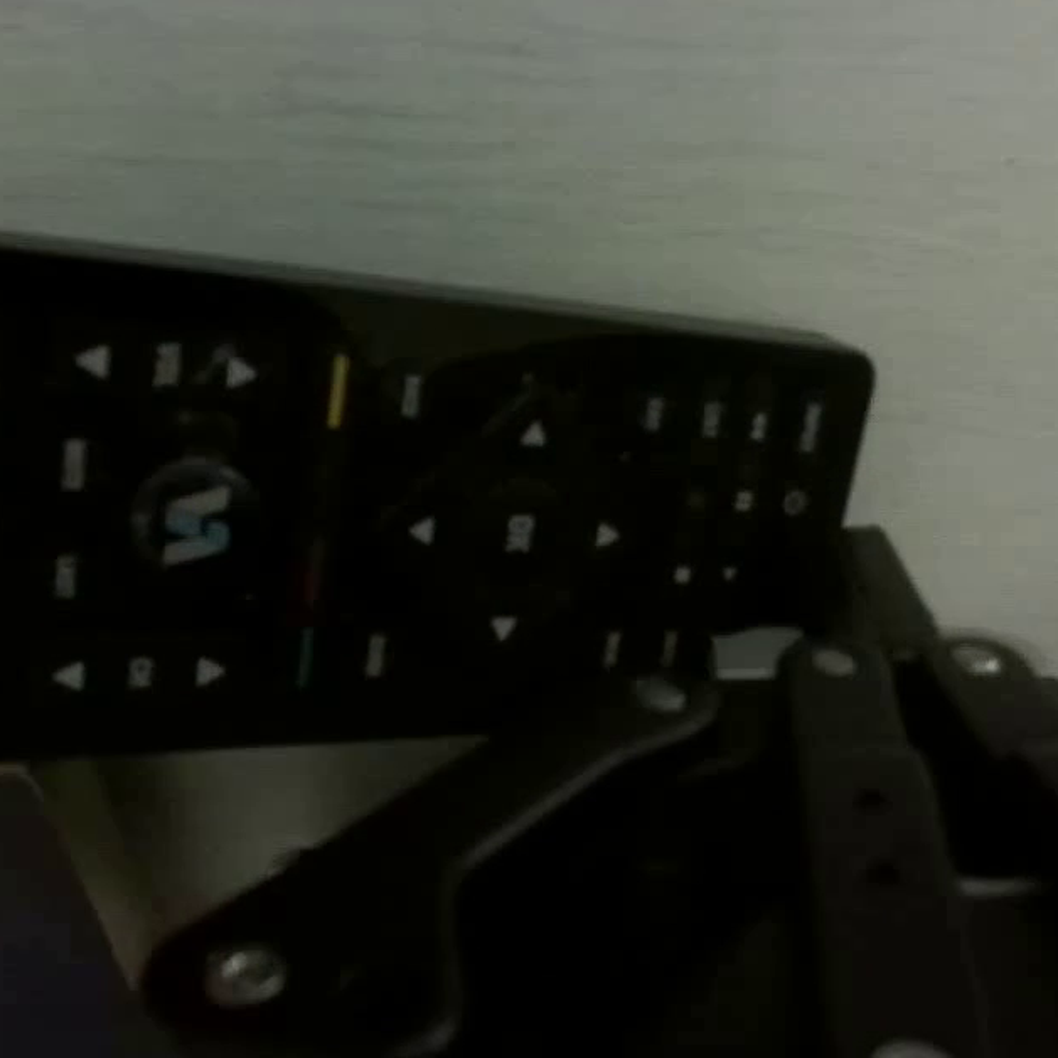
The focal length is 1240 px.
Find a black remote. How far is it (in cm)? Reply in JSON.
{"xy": [90, 504], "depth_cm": 14.1}
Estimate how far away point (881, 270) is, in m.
0.19
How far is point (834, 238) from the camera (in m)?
0.18
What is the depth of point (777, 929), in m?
0.09
